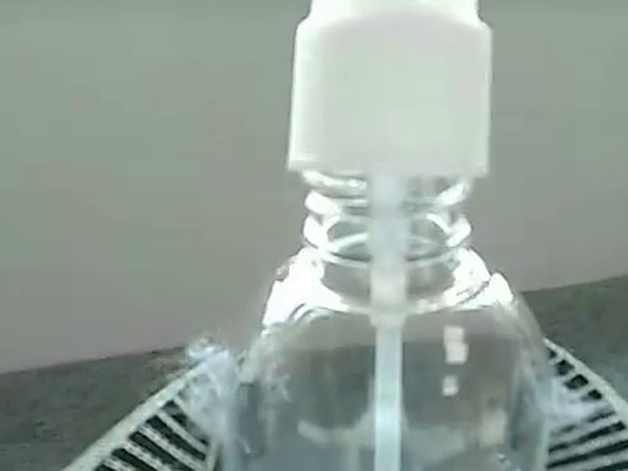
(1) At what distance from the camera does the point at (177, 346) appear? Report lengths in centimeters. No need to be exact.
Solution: 46 cm
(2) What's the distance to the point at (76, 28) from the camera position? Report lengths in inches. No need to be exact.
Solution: 15 in
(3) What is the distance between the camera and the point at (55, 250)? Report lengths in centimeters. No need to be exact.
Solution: 42 cm
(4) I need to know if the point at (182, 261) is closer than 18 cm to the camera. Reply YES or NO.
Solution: NO
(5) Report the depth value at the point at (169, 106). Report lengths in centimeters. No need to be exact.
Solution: 41 cm
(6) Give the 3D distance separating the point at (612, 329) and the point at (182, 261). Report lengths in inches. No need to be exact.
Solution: 11 in
